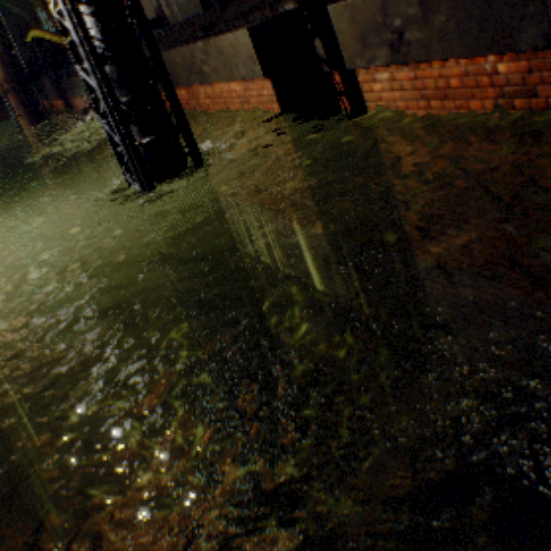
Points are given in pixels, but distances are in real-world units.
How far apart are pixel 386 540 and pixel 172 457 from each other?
10.8ft

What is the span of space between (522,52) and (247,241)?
8090 mm

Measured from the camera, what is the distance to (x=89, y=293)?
16449 mm

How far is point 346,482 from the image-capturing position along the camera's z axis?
306 inches

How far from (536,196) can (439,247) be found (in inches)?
127

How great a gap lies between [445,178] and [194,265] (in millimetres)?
3807

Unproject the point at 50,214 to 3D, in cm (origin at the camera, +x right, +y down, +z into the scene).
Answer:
(-967, -266, 2622)

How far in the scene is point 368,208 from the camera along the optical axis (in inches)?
305

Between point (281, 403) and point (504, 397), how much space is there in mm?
2781

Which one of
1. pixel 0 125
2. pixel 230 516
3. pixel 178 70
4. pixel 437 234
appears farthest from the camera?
pixel 0 125

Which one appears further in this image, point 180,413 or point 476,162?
point 180,413

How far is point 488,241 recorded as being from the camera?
6.19 metres

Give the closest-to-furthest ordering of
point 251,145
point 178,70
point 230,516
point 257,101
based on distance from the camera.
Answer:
point 230,516 < point 257,101 < point 251,145 < point 178,70

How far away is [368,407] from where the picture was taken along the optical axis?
8358 mm

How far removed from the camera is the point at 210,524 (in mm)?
7788

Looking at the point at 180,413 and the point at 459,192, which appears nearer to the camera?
the point at 459,192

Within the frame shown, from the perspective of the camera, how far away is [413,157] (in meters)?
6.45

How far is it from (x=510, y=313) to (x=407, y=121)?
212 cm

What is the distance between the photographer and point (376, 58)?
600 centimetres

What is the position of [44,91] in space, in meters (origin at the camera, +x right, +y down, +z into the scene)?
(-10.62, -8.47, 27.34)

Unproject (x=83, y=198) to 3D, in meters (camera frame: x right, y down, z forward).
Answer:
(-7.84, -3.18, 25.02)

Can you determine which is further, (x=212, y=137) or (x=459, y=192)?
(x=212, y=137)

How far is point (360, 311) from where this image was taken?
9373 millimetres
